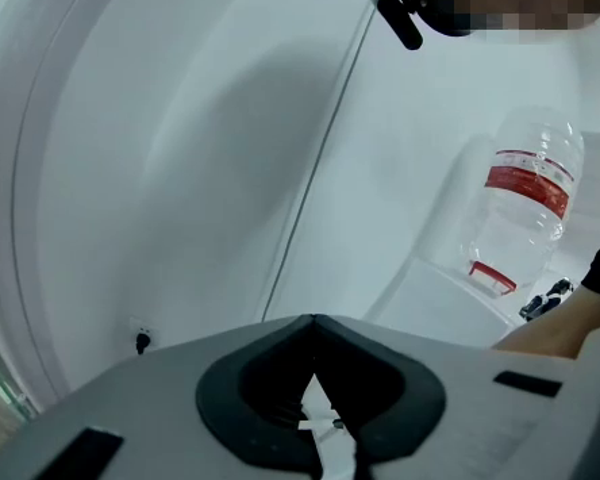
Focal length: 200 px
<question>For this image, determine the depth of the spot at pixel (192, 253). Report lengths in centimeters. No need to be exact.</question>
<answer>Around 37 cm.</answer>
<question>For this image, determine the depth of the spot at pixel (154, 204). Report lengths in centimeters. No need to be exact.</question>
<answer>Around 33 cm.</answer>
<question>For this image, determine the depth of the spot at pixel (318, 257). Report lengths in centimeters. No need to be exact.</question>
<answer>Around 41 cm.</answer>
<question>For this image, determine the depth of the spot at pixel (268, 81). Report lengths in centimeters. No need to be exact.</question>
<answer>Around 29 cm.</answer>
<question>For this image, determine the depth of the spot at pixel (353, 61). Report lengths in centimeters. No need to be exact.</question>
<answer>Around 29 cm.</answer>
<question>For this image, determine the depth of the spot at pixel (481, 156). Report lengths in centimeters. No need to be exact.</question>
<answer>Around 40 cm.</answer>
